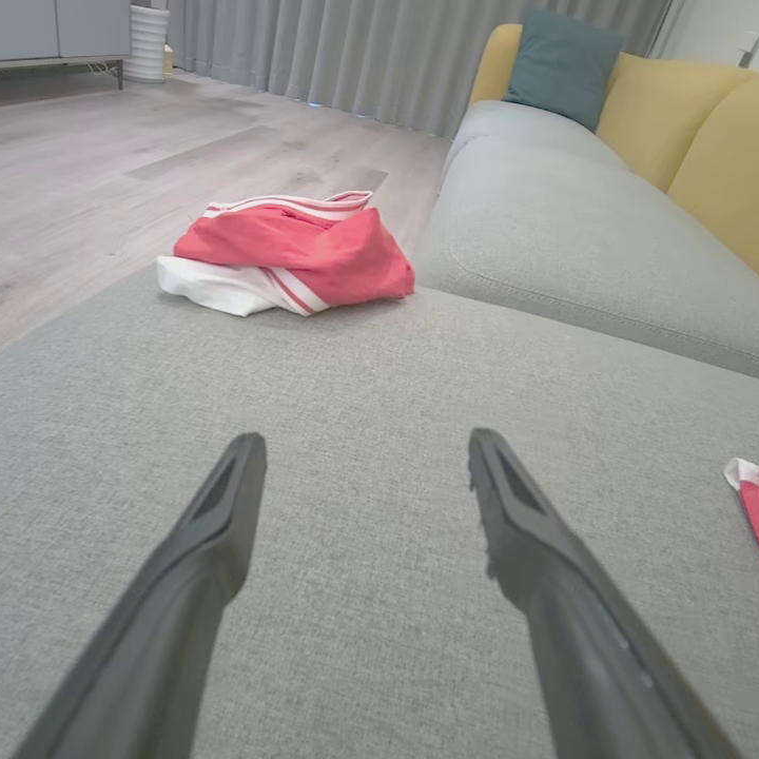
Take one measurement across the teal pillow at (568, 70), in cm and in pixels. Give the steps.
Actual size ≈ 42.6 cm
Opposite edges: (518, 54), (606, 82)
Apparent size = sqrt((606 - 518)^2 + (82 - 54)^2) = 92 px
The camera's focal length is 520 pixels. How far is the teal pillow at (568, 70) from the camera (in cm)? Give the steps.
Distance from the camera = focal length * actual size / apparent size = 520 * 42.6 / 92 = 240.8 cm
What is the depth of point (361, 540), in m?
0.222
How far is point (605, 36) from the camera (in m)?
2.281
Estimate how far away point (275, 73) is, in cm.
338.5
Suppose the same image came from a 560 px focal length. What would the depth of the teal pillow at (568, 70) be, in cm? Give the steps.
Distance from the camera = focal length * actual size / apparent size = 560 * 42.6 / 92 = 259.3 cm
